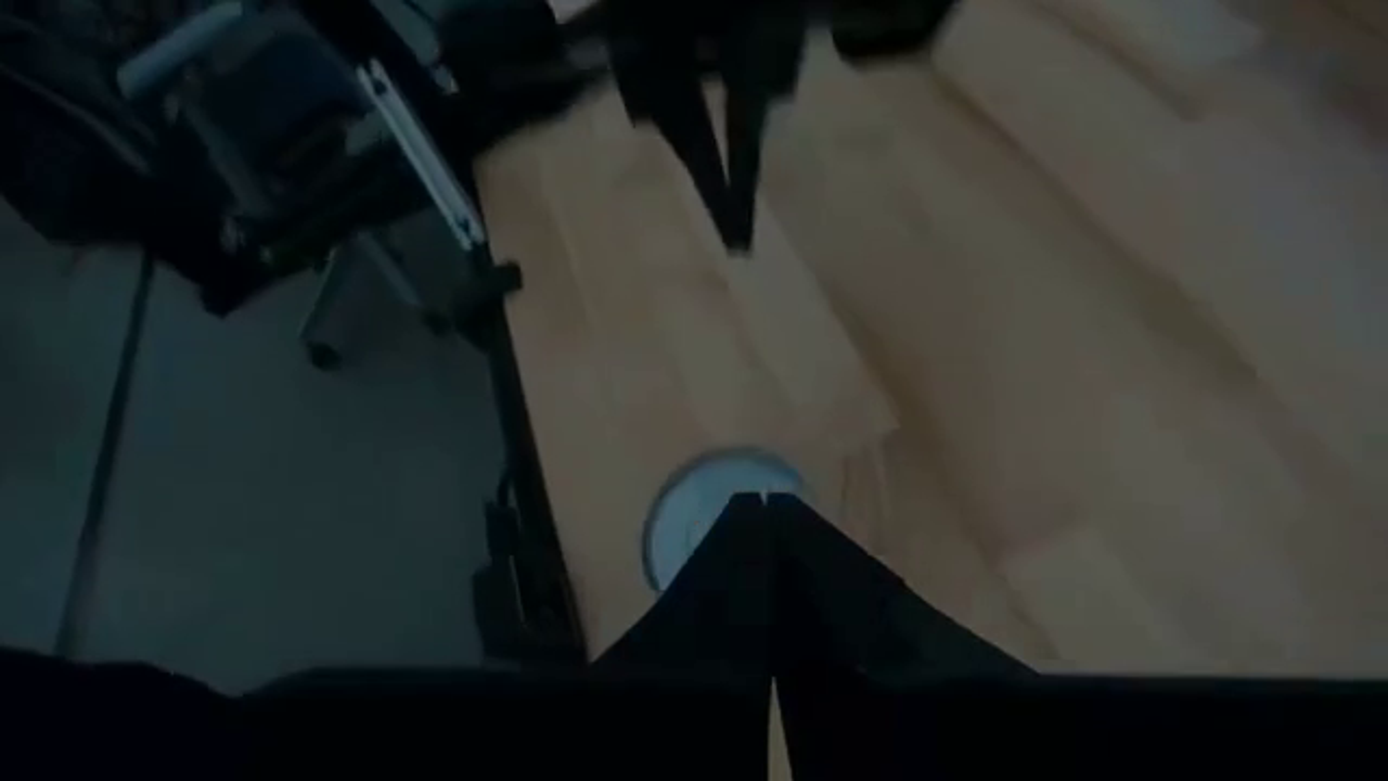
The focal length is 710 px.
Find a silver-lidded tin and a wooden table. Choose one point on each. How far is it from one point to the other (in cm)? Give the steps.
Silver-lidded tin: pixel (699, 504), depth: about 34.4 cm
Wooden table: pixel (1042, 369), depth: about 34.2 cm
Offset across the image: about 18.0 cm
Depth offset = 34.4 - 34.2 = 0.2 cm
Distance = sqrt(offset across the image^2 + depth offset^2) = sqrt(18.0^2 + 0.2^2) = 18.0 cm
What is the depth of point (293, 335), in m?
2.324
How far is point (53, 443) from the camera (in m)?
2.587
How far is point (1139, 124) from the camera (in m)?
0.382
